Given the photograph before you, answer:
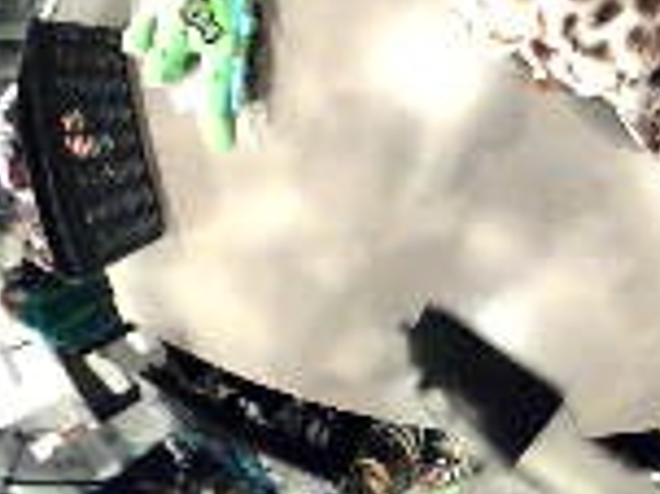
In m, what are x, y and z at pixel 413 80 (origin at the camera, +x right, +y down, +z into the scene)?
(0.052, -0.106, 0.189)

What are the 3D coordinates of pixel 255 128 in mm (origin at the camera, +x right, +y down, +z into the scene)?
(-71, -104, 290)

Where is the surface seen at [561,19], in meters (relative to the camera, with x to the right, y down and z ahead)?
(0.082, -0.078, 0.079)

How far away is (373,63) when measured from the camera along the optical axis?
7.86 inches

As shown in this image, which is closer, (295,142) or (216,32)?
(216,32)

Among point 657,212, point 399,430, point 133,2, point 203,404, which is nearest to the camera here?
point 657,212

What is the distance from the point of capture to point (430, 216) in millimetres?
224

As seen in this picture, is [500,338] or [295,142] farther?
[295,142]

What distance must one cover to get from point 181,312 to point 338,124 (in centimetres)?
45.7

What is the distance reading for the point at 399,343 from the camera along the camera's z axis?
29.2cm

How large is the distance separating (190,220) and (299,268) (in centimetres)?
18.3

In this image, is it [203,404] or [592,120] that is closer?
[592,120]

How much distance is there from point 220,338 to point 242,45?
1.339ft

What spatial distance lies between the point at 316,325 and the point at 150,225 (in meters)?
0.277

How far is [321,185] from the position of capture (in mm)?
270

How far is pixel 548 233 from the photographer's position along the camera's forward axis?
0.593 ft

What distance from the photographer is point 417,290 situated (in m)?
0.257

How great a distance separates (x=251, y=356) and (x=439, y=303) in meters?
0.304

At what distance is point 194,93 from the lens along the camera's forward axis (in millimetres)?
254

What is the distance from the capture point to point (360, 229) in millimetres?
264

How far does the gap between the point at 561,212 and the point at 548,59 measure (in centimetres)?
10.3

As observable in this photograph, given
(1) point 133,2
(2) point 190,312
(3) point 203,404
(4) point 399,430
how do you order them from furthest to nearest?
(4) point 399,430, (3) point 203,404, (2) point 190,312, (1) point 133,2

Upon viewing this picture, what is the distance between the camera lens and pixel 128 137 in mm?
419
